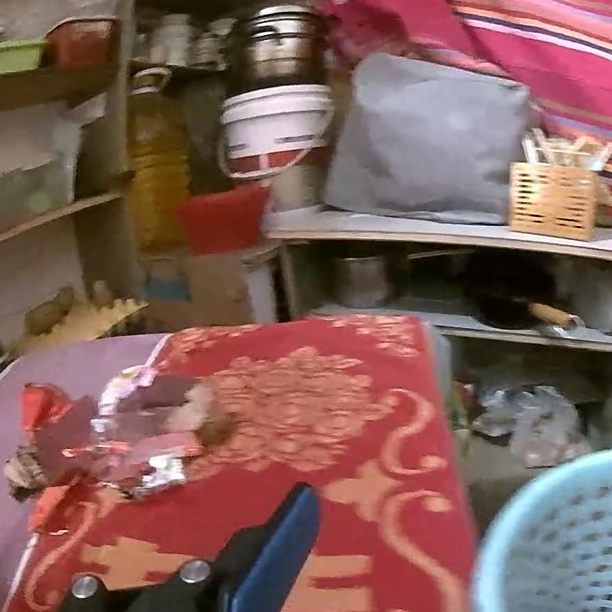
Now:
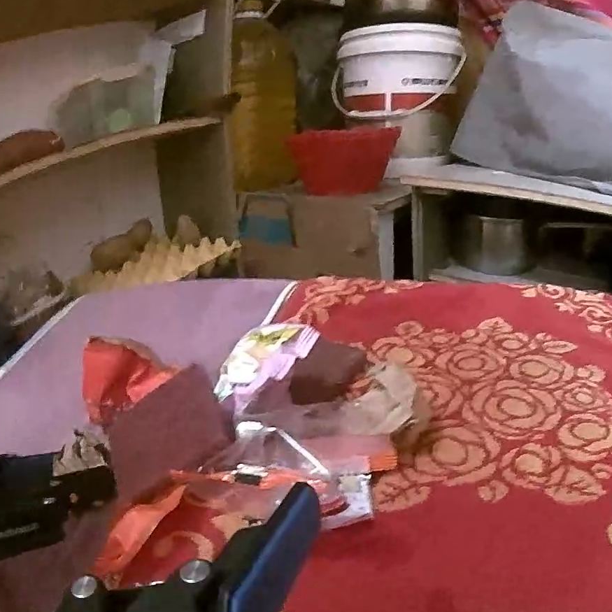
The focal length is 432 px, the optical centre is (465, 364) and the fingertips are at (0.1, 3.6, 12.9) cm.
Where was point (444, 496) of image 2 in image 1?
[227, 470]
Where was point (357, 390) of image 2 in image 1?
[178, 405]
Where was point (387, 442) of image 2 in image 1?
[192, 436]
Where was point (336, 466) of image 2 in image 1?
[161, 453]
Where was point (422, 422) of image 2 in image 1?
[217, 423]
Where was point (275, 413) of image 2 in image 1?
[122, 419]
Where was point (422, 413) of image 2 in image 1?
[216, 416]
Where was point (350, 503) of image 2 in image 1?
[167, 475]
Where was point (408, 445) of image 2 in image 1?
[211, 439]
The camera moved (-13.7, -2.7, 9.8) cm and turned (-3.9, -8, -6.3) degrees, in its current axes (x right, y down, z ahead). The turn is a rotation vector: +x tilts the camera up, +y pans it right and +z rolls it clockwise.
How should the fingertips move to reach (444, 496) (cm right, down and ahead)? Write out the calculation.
In image 1: (227, 470)
Lens distortion: too large to triangulate
Depth: about 21.9 cm
Right of the camera: about -1.1 cm
Down from the camera: about 6.9 cm
From the fingertips = (right, down, depth) - fingertips = (-1.1, 6.9, 21.9) - (0.1, 3.6, 12.9) = (-1.2, 3.3, 9.0) cm
Would closing now pinch that exact spot? no
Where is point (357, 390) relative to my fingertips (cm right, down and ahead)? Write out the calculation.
In image 1: (178, 405)
Lens distortion: too large to triangulate
Depth: about 29.3 cm
Right of the camera: about -7.5 cm
Down from the camera: about 1.8 cm
From the fingertips = (right, down, depth) - fingertips = (-7.5, 1.8, 29.3) - (0.1, 3.6, 12.9) = (-7.6, -1.8, 16.4) cm
Would closing now pinch that exact spot? no
